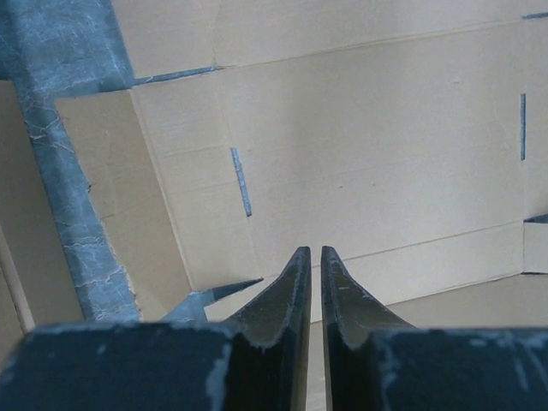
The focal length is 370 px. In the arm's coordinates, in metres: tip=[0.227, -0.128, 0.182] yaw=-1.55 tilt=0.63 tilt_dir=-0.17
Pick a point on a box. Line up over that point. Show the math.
Box: at (13, 290)
Going straight down, the gripper lands at: (289, 176)
Offset right in the image ≈ -0.190 m
Offset up in the image ≈ -0.059 m
Image right, in the arm's axes = (cos(yaw), sin(yaw)) = (cos(-1.55), sin(-1.55)) = (0.021, -1.000)
Image up, in the arm's axes = (-sin(yaw), cos(yaw)) = (1.000, 0.021)
Move = offset right × image right + offset up × image up = -0.190 × (0.021, -1.000) + (-0.059) × (1.000, 0.021) = (-0.063, 0.189) m
New position = tip + move = (0.227, -0.128) + (-0.063, 0.189) = (0.164, 0.061) m
Distance to move = √((-0.063)² + 0.189²) = 0.199 m
Lined up before moving (within 0.02 m)? 0.199 ≥ 0.02, so no
